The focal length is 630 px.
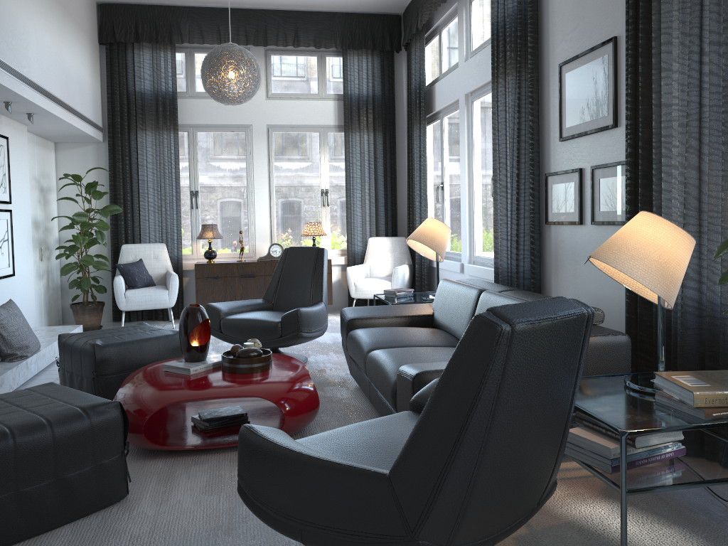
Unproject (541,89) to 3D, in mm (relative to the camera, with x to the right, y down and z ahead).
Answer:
(1149, -1022, 4079)

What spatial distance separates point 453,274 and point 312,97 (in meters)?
2.61

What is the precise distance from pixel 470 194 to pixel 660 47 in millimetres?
2799

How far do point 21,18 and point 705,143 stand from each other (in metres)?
4.18

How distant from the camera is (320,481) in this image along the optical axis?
1.52 metres

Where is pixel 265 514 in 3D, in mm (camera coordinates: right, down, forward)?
(-256, 694, 1640)

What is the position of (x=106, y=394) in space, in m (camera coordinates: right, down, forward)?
(-1.42, 0.81, 3.47)

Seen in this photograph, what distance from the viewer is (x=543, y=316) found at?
1379 mm

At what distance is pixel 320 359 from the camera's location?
4.60 metres

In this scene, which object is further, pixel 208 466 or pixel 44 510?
pixel 208 466

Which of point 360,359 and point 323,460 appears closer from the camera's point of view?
point 323,460

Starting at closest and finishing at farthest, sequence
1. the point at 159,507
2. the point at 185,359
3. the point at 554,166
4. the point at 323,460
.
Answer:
the point at 323,460
the point at 159,507
the point at 185,359
the point at 554,166

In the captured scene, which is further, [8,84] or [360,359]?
[8,84]

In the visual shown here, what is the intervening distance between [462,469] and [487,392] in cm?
19

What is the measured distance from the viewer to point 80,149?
6.58 metres

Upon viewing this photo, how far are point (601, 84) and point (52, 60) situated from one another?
403 cm

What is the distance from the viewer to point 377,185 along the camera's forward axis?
7.03 meters

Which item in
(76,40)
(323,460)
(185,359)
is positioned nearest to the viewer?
(323,460)

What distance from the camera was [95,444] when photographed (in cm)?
221

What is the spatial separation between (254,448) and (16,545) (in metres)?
0.97

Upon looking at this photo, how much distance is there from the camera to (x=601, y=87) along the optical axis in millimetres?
3371

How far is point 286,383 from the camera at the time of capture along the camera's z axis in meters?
2.87

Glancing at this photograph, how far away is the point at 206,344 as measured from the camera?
310 centimetres
